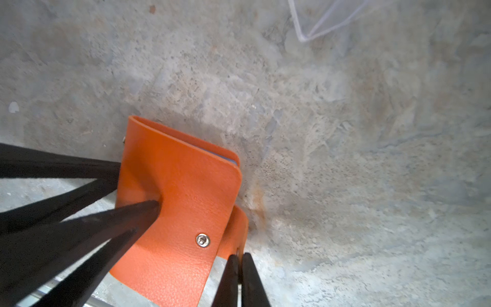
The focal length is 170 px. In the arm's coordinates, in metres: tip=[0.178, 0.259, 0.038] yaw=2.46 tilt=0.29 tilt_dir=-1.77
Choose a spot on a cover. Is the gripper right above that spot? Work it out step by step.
Cover: at (180, 186)
Spot straight below the gripper: (240, 232)
Offset right in the image ≈ -0.032 m
Offset up in the image ≈ 0.037 m
Image right, in the arm's axes = (cos(yaw), sin(yaw)) = (cos(2.46), sin(2.46)) = (-0.777, 0.630)
Image up, in the arm's axes = (-sin(yaw), cos(yaw)) = (-0.630, -0.777)
Move = offset right × image right + offset up × image up = -0.032 × (-0.777, 0.630) + 0.037 × (-0.630, -0.777) = (0.002, -0.049) m
New position = tip + move = (0.178, 0.259) + (0.002, -0.049) = (0.180, 0.210) m
Distance to move = √(0.002² + (-0.049)²) = 0.049 m
Lined up (within 0.02 m)? 0.049 ≥ 0.02, so no
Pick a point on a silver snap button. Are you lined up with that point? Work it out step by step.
Silver snap button: at (202, 240)
Spot straight below the gripper: (240, 232)
Offset right in the image ≈ -0.020 m
Offset up in the image ≈ 0.007 m (measured in the arm's xy plane; from this camera angle, the point appears below the landing spot)
Image right, in the arm's axes = (cos(yaw), sin(yaw)) = (cos(2.46), sin(2.46)) = (-0.777, 0.630)
Image up, in the arm's axes = (-sin(yaw), cos(yaw)) = (-0.630, -0.777)
Move = offset right × image right + offset up × image up = -0.020 × (-0.777, 0.630) + 0.007 × (-0.630, -0.777) = (0.011, -0.018) m
New position = tip + move = (0.178, 0.259) + (0.011, -0.018) = (0.189, 0.241) m
Distance to move = √(0.011² + (-0.018)²) = 0.021 m
Lined up (within 0.02 m)? 0.021 ≥ 0.02, so no
